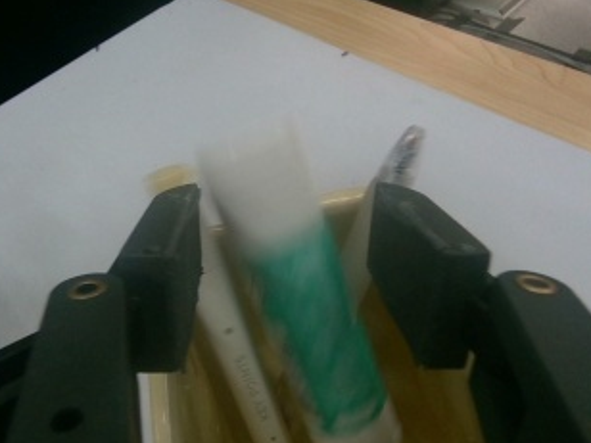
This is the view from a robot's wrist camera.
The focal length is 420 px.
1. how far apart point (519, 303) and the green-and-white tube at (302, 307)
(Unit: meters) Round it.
around 0.06 m
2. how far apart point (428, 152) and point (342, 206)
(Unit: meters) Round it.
around 0.18 m
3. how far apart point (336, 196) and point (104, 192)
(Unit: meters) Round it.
around 0.21 m
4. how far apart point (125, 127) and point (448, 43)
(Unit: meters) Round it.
around 0.28 m
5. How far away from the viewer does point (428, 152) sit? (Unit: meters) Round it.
around 0.28 m
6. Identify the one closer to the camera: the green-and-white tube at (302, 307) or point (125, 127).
the green-and-white tube at (302, 307)
